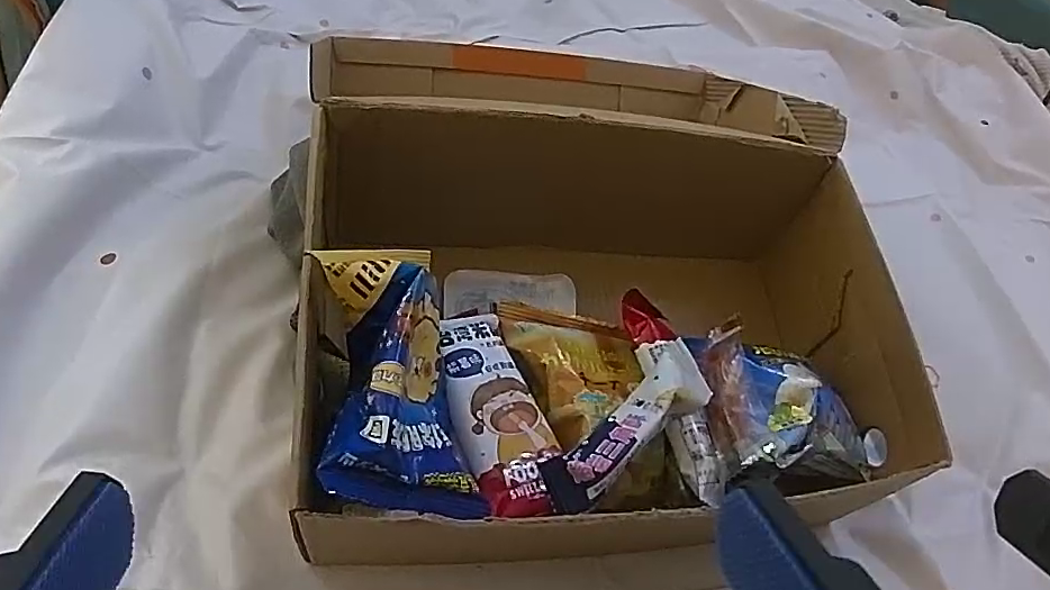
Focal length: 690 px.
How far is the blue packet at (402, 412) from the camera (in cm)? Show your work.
Physical size ≈ 8.4 cm
Endpoints: (402, 510), (404, 261)
Size in pixels = sqrt((404 - 402)^2 + (510 - 261)^2) = 249 px
Distance = focal length * physical size / size in pixels = 690 * 8.4 / 249 = 23.3 cm
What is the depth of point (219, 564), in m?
0.271
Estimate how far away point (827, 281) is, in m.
0.337
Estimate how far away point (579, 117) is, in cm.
31.0
